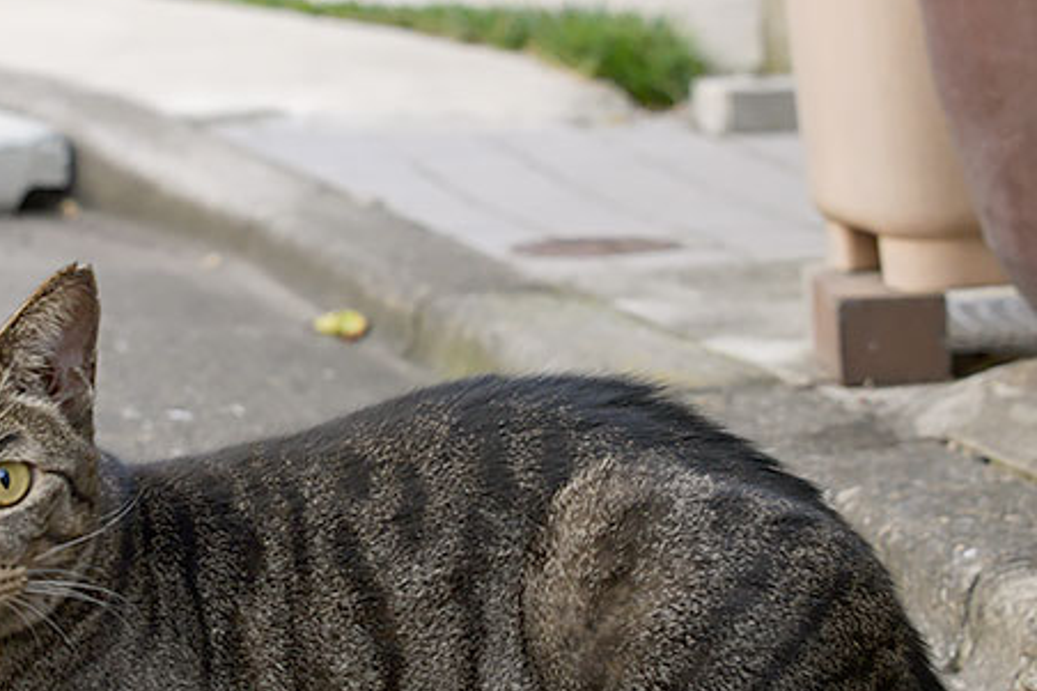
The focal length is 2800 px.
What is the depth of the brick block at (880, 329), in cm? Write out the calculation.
Edge pixels: (812, 329), (948, 329)
Real size: about 17.9 cm
Size in pixels = 948 - 812 = 136 px
Depth = focal length * real size / size in pixels = 2800 * 17.9 / 136 = 368.5 cm
